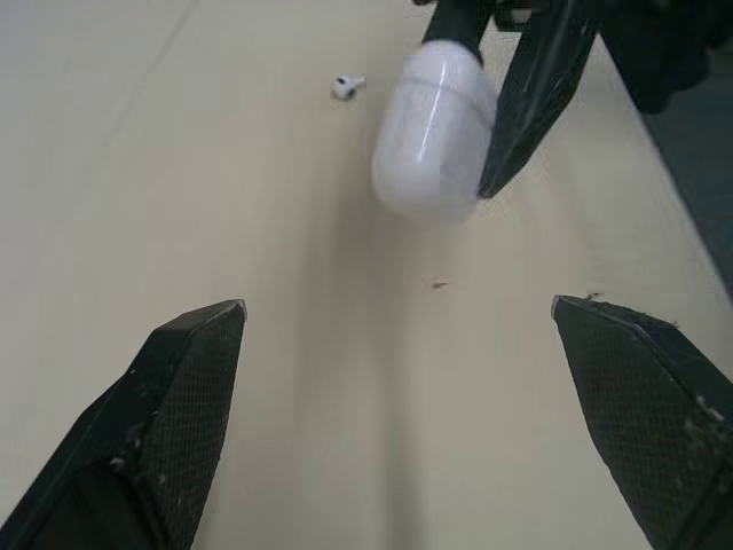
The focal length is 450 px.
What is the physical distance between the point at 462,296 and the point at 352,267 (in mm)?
61

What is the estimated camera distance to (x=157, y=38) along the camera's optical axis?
389 millimetres

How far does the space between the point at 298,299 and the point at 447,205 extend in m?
0.140

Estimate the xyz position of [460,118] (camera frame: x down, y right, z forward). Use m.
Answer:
(-0.037, 0.022, 0.106)

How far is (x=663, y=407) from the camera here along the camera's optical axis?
6.5 cm

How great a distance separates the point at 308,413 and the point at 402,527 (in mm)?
60

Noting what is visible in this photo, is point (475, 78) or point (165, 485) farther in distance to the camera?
point (475, 78)

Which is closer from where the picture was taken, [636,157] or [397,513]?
[397,513]

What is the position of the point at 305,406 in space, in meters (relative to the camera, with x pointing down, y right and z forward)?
(0.058, -0.027, 0.200)

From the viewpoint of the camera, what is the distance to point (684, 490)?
6.1cm

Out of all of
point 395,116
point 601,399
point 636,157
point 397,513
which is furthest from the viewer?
point 636,157

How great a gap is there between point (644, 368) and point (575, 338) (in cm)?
2.2

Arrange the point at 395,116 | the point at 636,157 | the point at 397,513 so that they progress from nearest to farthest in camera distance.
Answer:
the point at 395,116, the point at 397,513, the point at 636,157

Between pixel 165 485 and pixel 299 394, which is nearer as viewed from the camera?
pixel 165 485

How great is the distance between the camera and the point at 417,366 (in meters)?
0.213

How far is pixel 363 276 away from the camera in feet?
0.799

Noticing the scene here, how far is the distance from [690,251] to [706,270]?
15 mm

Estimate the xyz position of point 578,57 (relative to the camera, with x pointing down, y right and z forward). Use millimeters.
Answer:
(-54, 53, 112)

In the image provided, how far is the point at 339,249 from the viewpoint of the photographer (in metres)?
0.255

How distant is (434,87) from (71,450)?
98 mm

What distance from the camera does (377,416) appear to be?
0.654 ft

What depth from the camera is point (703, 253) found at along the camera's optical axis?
10.18 inches

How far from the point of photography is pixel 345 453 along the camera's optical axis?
190mm
